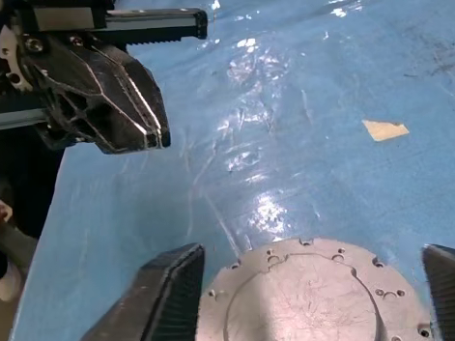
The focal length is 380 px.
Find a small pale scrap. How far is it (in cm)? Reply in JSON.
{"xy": [385, 131], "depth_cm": 26.9}
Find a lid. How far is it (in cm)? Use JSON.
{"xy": [304, 326], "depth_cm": 13.5}
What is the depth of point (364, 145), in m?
0.265
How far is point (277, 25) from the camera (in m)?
0.443
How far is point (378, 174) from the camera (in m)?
0.242
